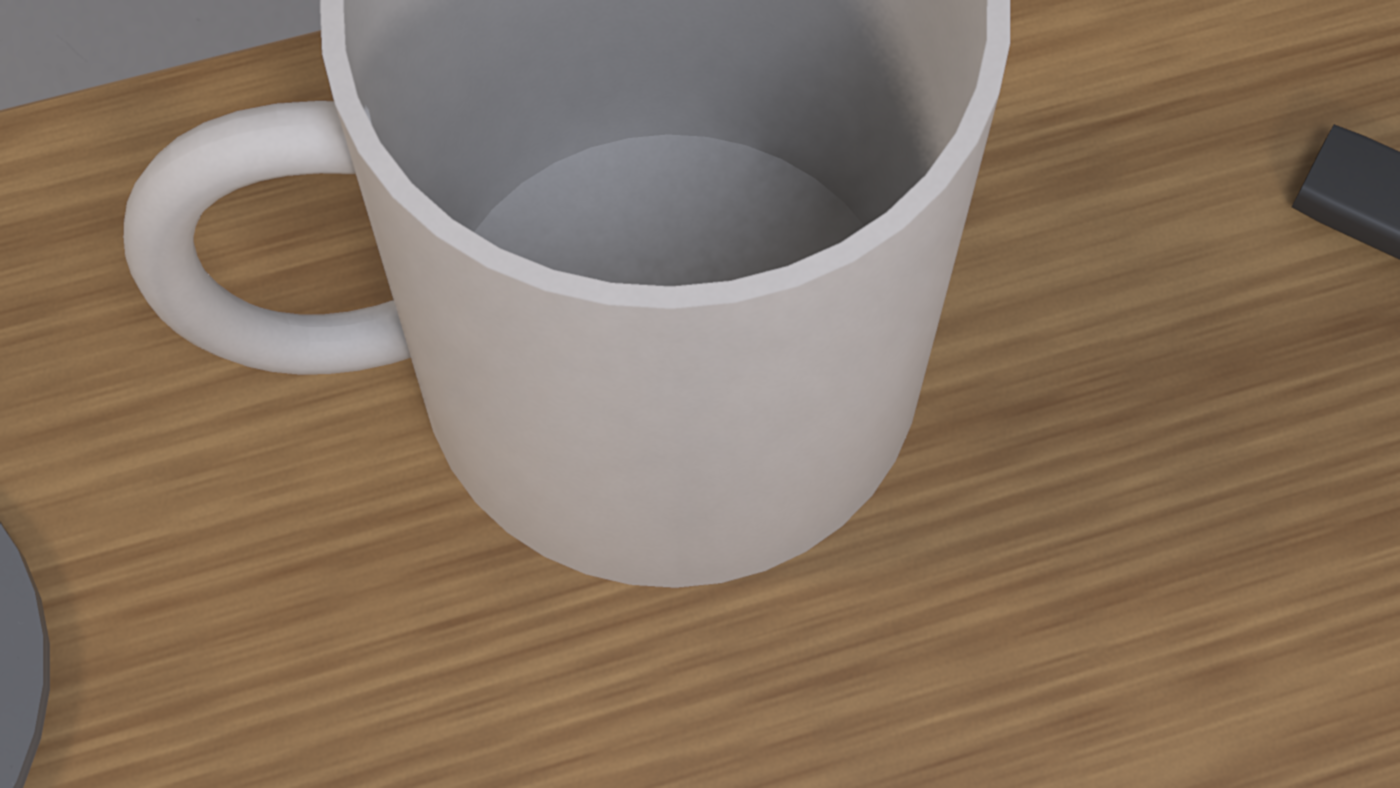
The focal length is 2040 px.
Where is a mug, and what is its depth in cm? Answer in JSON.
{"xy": [624, 192], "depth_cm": 37.7}
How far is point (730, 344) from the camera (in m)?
0.261
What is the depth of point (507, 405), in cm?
29.3
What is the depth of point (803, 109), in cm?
36.0
